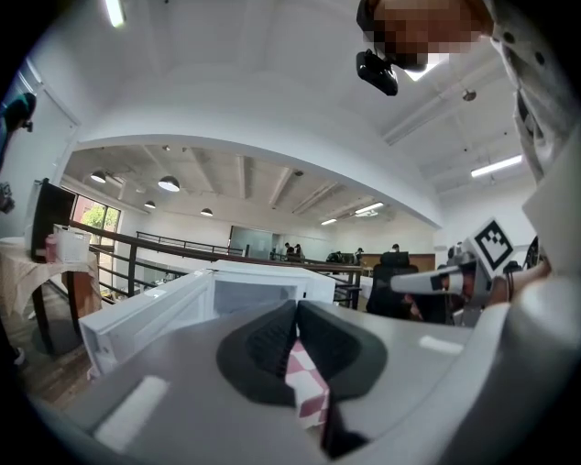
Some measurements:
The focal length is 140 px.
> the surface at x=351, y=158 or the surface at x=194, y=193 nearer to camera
the surface at x=351, y=158
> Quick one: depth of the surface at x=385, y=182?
about 1.91 m
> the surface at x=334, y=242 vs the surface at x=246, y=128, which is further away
the surface at x=334, y=242
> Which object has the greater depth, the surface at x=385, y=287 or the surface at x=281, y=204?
the surface at x=281, y=204
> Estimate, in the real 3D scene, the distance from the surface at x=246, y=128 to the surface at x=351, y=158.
about 1.41 m
